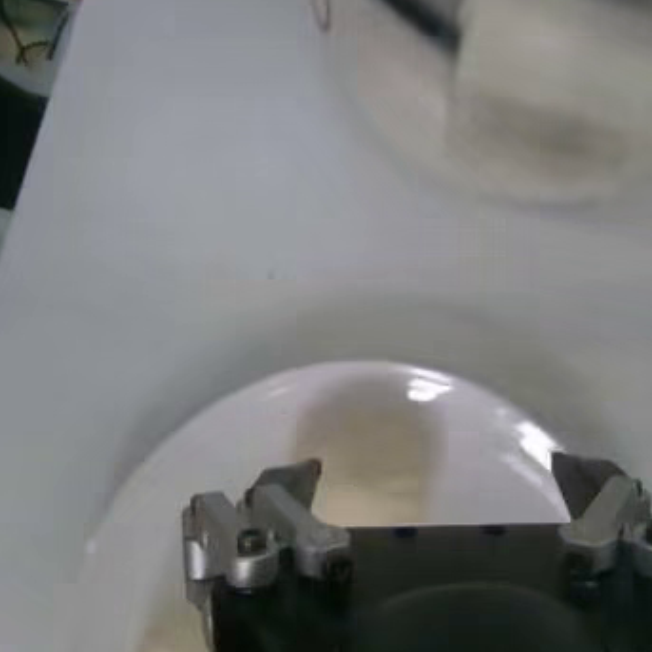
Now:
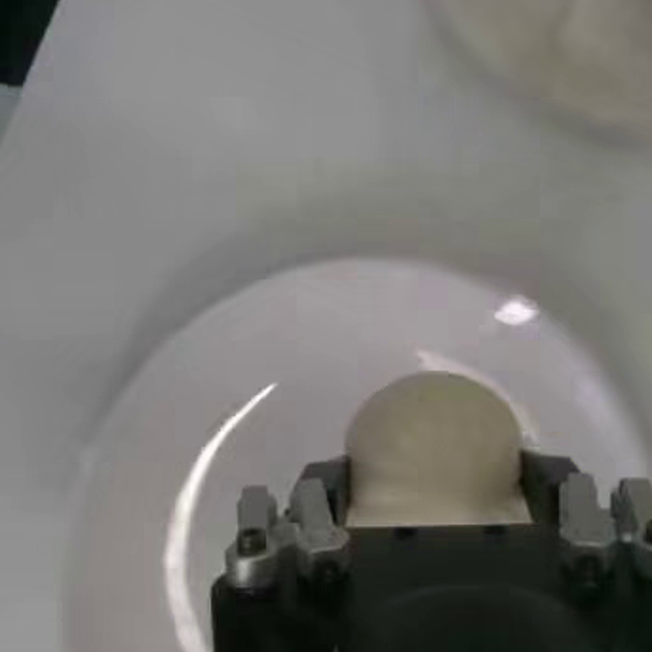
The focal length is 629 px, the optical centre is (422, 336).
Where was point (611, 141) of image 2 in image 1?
[553, 217]
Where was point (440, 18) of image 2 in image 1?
[375, 128]
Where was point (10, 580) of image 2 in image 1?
out of view
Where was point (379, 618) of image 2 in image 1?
on the gripper
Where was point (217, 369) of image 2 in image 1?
[193, 488]
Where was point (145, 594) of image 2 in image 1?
out of view
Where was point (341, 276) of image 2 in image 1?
[299, 387]
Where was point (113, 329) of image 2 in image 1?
[99, 459]
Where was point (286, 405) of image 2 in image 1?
hidden
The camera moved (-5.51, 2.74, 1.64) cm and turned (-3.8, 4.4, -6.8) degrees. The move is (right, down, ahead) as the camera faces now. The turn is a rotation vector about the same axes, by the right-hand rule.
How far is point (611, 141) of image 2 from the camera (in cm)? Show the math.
In image 1: (553, 217)
Lens distortion: small
With the camera's turn undone = (553, 217) rotated by (3.8, -4.4, 6.8) degrees = (520, 189)
Disparity in x = 520 - 611 = -91 px
Pixels from centre = 520 - 422 = 98 px
Depth = (focal length * move right - pixels from centre * move ahead) / disparity = (629 * (-5.51) - 98 * 1.64) / (-91) = (-3465.79 - 160.72) / (-91) = -3626.51 / (-91) = 39.9 cm
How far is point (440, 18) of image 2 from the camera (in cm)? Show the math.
In image 1: (375, 128)
Lens distortion: small
With the camera's turn undone = (375, 128) rotated by (3.8, -4.4, 6.8) degrees = (353, 72)
Disparity in x = 353 - 440 = -87 px
Pixels from centre = 353 - 422 = -69 px
Depth = (focal length * move right - pixels from centre * move ahead) / disparity = (629 * (-5.51) - (-69) * 1.64) / (-87) = (-3465.79 - (-113.16)) / (-87) = -3352.63 / (-87) = 38.5 cm
